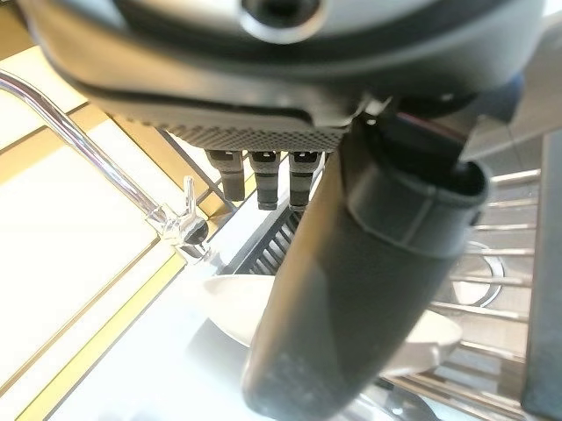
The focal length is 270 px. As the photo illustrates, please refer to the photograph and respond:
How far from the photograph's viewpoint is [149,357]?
1.124 ft

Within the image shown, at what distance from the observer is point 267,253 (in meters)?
0.418

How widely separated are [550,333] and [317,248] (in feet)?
0.369

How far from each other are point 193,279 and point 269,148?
36.4cm

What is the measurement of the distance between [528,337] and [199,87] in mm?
150

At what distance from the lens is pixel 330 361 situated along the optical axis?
3.05 inches

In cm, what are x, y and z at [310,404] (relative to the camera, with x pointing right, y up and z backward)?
(0.6, -6.0, -8.8)

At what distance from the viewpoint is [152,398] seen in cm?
33.9

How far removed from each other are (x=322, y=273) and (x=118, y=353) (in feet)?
1.311

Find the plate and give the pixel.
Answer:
(223,303)

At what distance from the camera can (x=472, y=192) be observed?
52mm

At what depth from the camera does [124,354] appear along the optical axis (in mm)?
340

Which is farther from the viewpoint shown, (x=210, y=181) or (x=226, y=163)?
(x=210, y=181)

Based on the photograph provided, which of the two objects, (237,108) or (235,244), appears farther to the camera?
(235,244)

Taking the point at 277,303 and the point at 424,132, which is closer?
the point at 424,132

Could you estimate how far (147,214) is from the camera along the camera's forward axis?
0.414 metres

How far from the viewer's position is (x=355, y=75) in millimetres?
46

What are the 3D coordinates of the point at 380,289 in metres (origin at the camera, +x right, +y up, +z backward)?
(0.020, -0.016, -0.062)
